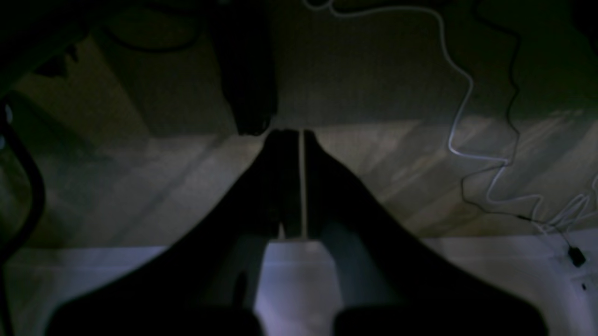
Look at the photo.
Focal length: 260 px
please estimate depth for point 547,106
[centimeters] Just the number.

69.1

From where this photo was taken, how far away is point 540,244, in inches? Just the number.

50.6

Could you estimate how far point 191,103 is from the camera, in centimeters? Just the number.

64.7

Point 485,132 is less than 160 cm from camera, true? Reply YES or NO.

YES

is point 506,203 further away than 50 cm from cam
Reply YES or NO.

YES

